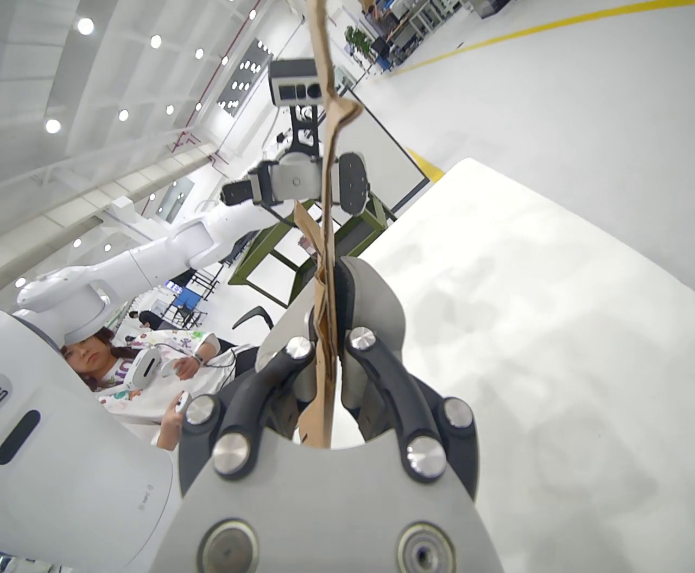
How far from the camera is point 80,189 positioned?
4.138 m

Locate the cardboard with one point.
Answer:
(327, 163)

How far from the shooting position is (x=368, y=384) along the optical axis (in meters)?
0.077

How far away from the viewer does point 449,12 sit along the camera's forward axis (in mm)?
3423

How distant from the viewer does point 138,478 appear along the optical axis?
0.389 m

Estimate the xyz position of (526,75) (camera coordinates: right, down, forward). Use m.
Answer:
(1.144, -1.212, 1.496)

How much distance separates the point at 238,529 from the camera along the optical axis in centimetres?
4.5

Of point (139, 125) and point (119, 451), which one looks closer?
point (119, 451)

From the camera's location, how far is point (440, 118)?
6.795ft

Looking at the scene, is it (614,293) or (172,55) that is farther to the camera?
(172,55)

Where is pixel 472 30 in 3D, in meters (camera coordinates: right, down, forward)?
(1.398, -2.585, 2.588)

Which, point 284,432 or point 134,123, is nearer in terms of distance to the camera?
point 284,432

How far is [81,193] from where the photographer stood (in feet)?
13.629

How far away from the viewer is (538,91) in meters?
1.340

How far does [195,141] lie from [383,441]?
7.568m

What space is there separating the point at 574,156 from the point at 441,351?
1.181 meters

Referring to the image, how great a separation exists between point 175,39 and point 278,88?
6207 millimetres

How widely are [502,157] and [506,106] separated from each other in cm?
47.3
